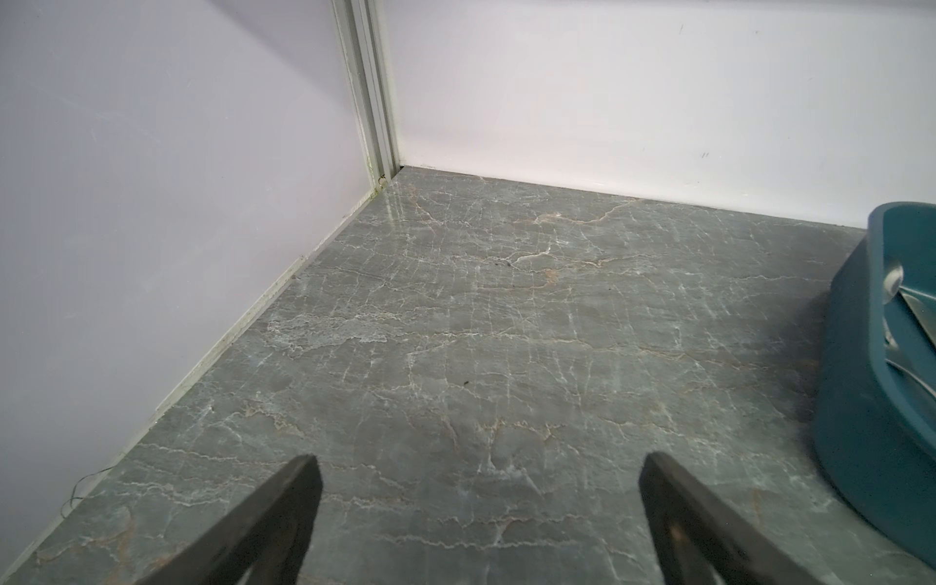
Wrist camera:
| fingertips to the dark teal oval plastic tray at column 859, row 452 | 20.1 centimetres. |
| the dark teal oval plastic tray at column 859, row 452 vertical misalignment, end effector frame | 5.0 centimetres down. |
